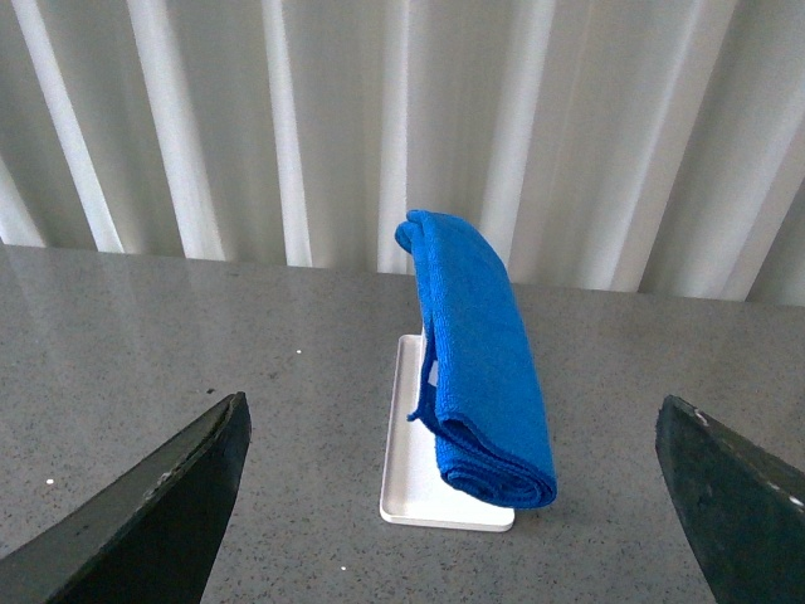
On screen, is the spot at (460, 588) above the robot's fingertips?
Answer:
No
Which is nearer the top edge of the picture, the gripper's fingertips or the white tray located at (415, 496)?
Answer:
The gripper's fingertips
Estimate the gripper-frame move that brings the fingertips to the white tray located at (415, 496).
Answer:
0.3 centimeters right; 27.0 centimeters down; 20.3 centimeters forward
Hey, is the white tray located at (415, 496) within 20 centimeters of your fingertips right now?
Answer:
No
